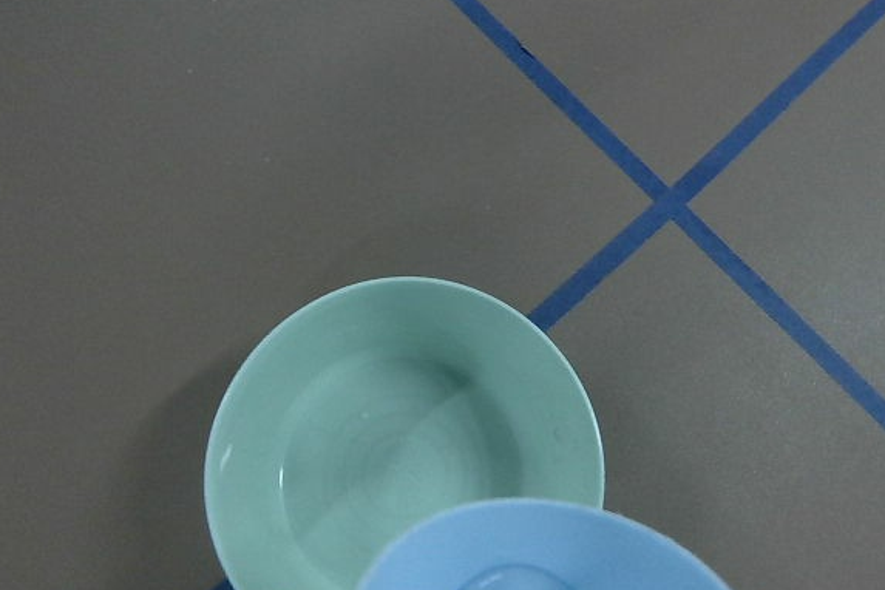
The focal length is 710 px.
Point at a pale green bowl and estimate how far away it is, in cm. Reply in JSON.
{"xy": [405, 399], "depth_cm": 25.3}
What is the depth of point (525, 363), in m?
0.24
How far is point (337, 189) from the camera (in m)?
0.28
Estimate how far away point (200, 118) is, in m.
0.28
